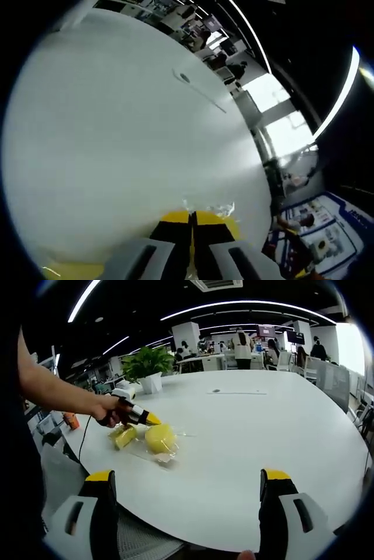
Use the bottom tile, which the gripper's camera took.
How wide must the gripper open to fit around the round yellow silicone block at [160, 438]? 0.08 m, roughly.
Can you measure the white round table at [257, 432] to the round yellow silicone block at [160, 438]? 0.26 m
